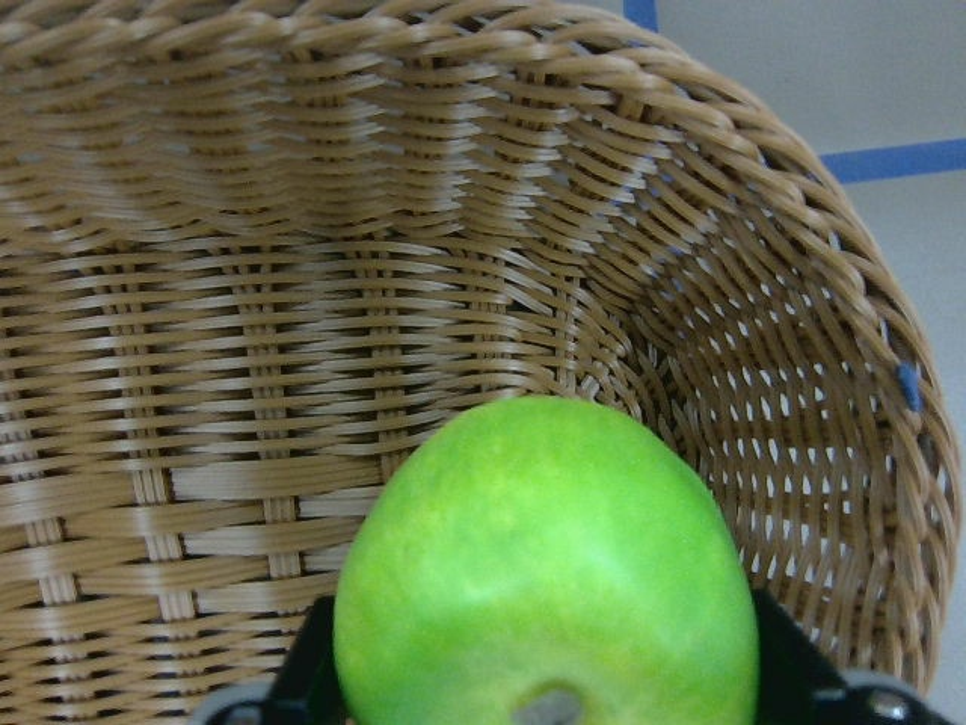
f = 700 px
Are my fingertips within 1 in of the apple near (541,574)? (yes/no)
No.
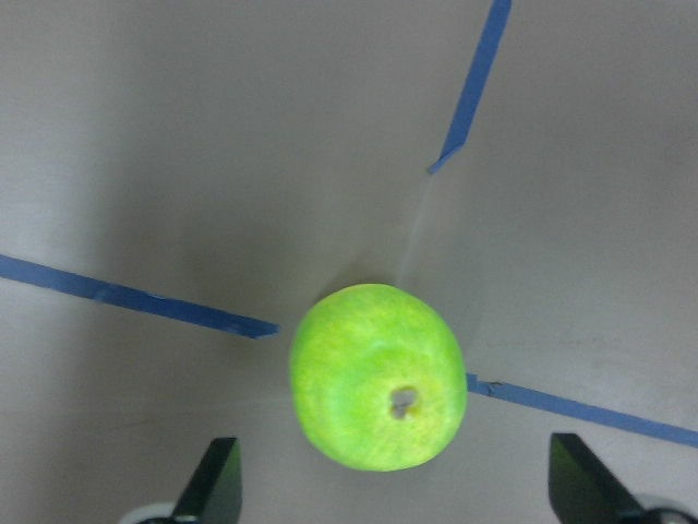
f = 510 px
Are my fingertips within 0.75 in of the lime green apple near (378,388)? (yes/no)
No.
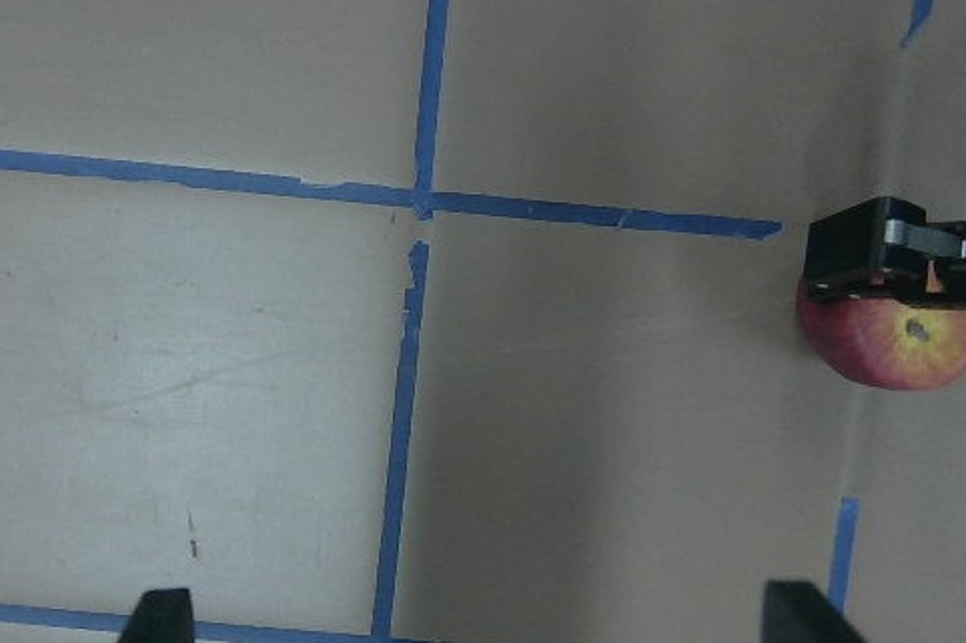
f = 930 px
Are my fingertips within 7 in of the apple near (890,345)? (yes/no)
No.
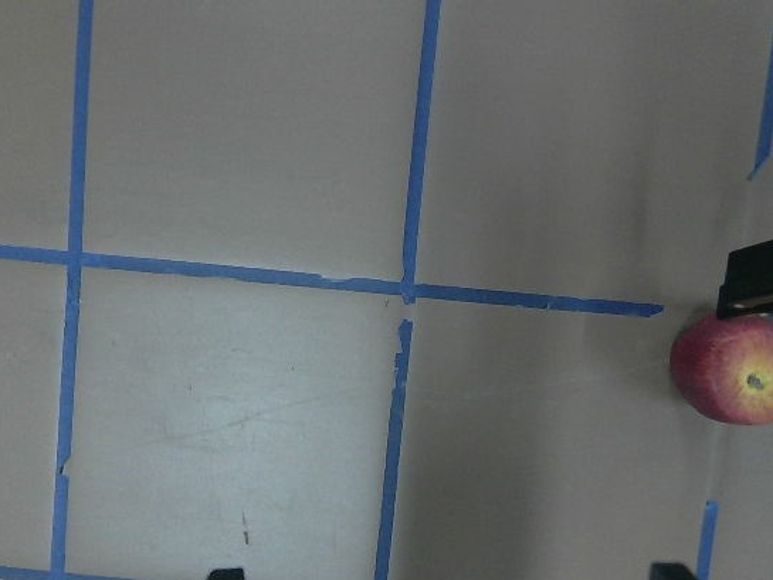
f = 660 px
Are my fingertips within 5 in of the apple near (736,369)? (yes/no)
No.
